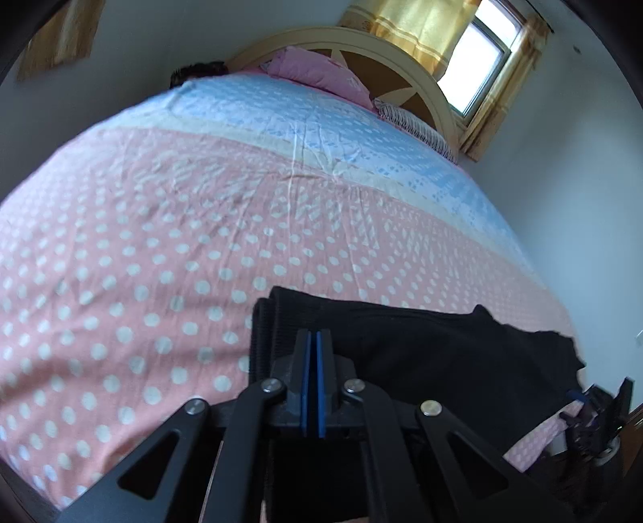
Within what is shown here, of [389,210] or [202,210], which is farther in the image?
[389,210]

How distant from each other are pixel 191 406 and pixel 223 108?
19.81 inches

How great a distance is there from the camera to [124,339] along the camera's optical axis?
104 mm

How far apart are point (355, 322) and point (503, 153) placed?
100.83 inches

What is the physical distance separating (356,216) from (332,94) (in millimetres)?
1141

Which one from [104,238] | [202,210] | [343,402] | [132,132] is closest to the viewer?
[343,402]

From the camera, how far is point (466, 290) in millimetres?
296

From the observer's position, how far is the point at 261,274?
6.86 inches

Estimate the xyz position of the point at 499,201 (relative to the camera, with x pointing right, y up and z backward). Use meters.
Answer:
(1.799, 0.705, -1.810)

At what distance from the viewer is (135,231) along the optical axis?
14.8 centimetres

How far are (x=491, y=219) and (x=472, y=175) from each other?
1.53m

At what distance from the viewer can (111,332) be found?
102mm

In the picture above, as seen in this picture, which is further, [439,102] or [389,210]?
[439,102]

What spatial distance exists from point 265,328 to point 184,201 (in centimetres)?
13.8

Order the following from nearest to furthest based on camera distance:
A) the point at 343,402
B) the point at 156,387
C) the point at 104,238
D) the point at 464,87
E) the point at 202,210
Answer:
the point at 343,402 → the point at 156,387 → the point at 104,238 → the point at 202,210 → the point at 464,87

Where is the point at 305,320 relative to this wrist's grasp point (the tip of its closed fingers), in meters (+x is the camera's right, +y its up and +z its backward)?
(-0.005, 0.008, -0.012)

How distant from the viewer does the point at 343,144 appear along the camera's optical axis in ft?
1.51

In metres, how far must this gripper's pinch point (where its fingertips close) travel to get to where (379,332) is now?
0.05

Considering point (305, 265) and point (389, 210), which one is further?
point (389, 210)

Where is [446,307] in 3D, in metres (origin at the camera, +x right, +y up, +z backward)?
(0.149, -0.038, -0.248)

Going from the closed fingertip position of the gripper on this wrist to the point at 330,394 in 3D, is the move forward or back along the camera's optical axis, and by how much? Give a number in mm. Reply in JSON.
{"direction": "back", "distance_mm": 54}

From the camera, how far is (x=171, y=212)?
0.17 meters

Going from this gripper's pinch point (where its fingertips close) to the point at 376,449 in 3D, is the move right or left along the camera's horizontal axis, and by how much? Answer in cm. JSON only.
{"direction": "right", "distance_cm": 1.7}

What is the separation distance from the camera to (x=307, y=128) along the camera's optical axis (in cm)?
45.9

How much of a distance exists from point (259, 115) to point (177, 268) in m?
0.41

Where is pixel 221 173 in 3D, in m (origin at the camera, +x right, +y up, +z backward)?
(-0.098, 0.107, -0.234)

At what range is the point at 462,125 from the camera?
58.49 inches
